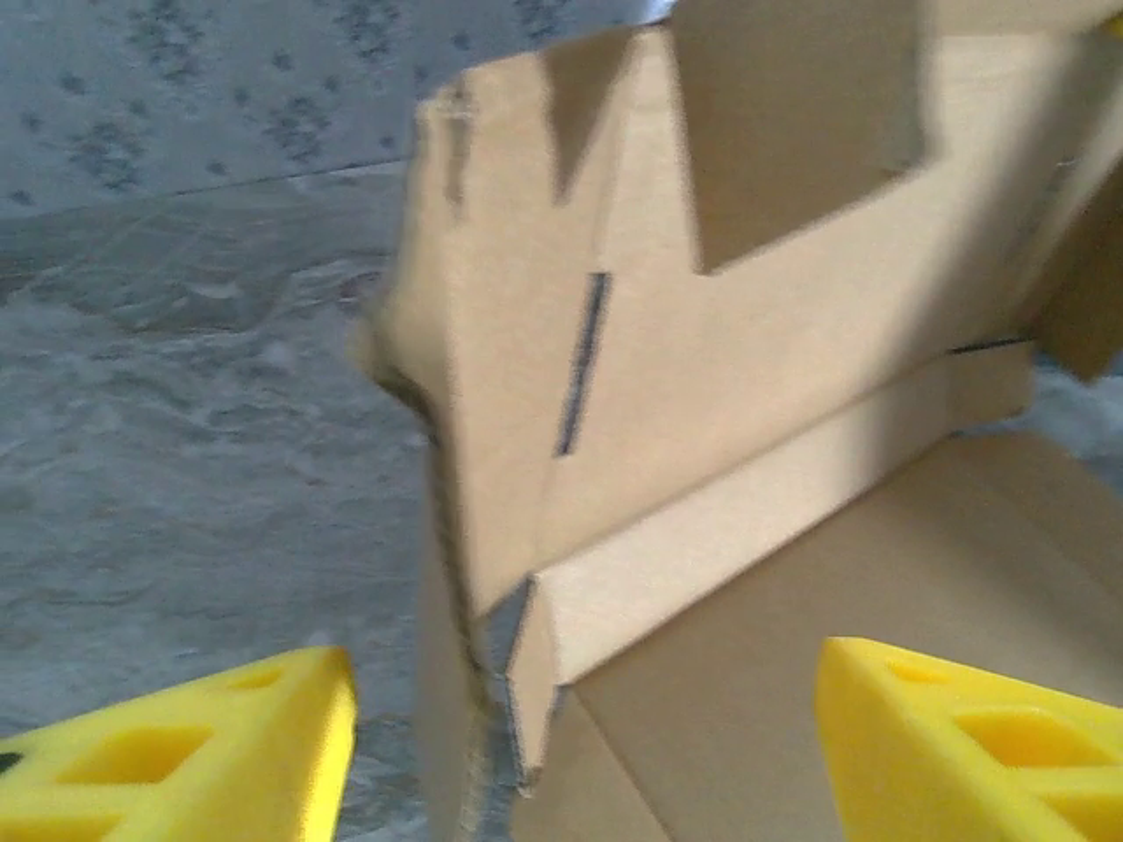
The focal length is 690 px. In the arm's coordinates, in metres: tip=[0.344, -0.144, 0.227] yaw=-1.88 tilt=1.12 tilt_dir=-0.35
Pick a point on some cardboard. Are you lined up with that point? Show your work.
Cardboard: at (730, 323)
Going straight down, the gripper lands: below the image
Error right in the image: about 0.049 m
Error up in the image: about 0.121 m
Image right, in the arm's axes = (cos(yaw), sin(yaw)) = (cos(-1.88), sin(-1.88)) = (-0.304, -0.953)
Image up, in the arm's axes = (-sin(yaw), cos(yaw)) = (0.953, -0.304)
Move = error right * image right + error up * image up = 0.049 * (-0.304, -0.953) + 0.121 * (0.953, -0.304) = (0.100, -0.083) m
New position = tip + move = (0.344, -0.144) + (0.100, -0.083) = (0.444, -0.227) m
Length of the move = sqrt(0.100^2 + (-0.083)^2) = 0.130 m
Lined up (within 0.02 m)? 0.130 >= 0.02, so no
